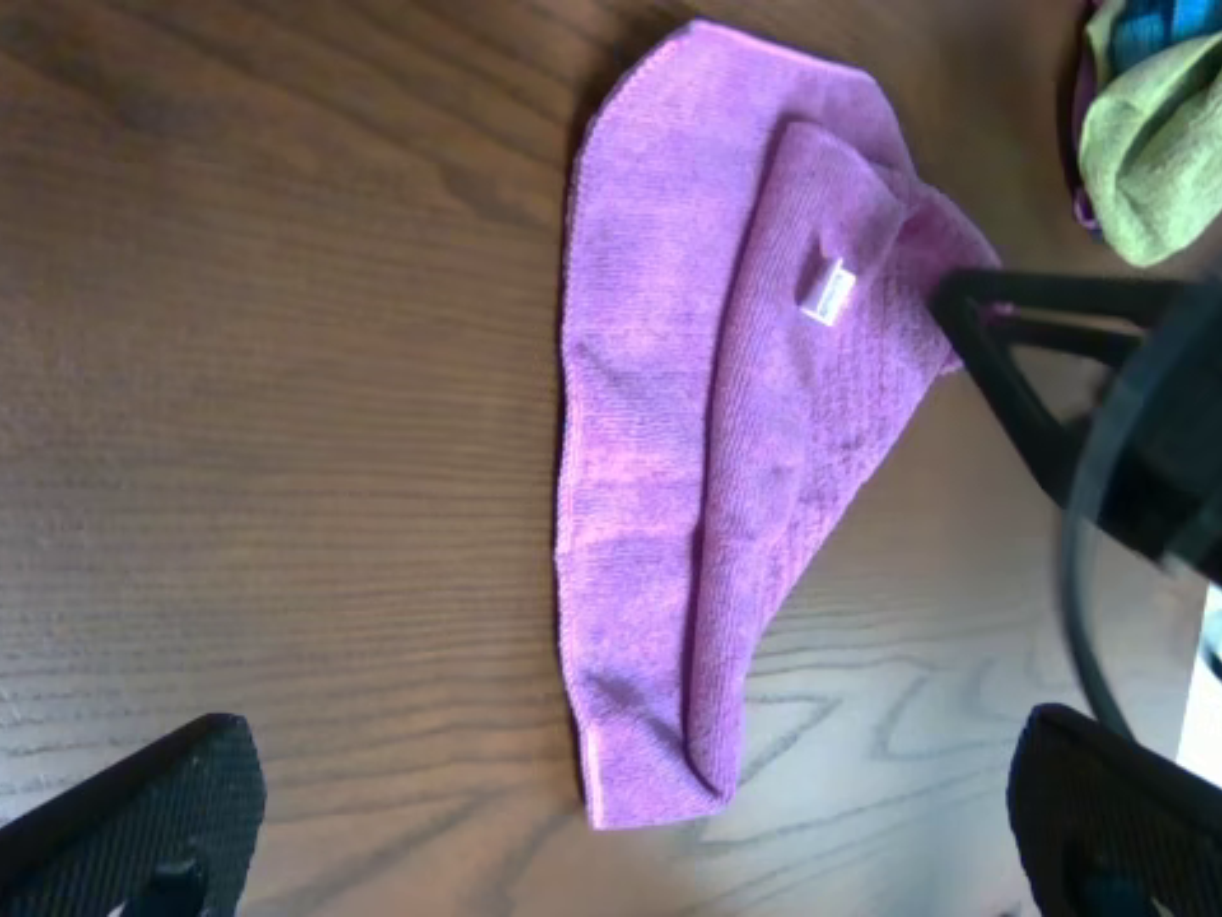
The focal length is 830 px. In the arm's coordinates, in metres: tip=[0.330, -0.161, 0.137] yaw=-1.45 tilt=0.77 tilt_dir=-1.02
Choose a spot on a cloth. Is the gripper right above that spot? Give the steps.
Cloth: at (734, 403)
Where the gripper would land: (220, 520)
Gap right in the image: about 0.174 m
Gap up in the image: about 0.021 m
Image right, in the arm's axes = (cos(yaw), sin(yaw)) = (cos(-1.45), sin(-1.45)) = (0.121, -0.993)
Image up, in the arm's axes = (-sin(yaw), cos(yaw)) = (0.993, 0.121)
Move = gap right * image right + gap up * image up = 0.174 * (0.121, -0.993) + 0.021 * (0.993, 0.121) = (0.042, -0.170) m
Target = tip + move = (0.330, -0.161) + (0.042, -0.170) = (0.372, -0.331) m
Length of the move = sqrt(0.042^2 + (-0.170)^2) = 0.175 m
Lined up (within 0.02 m)? 0.175 >= 0.02, so no
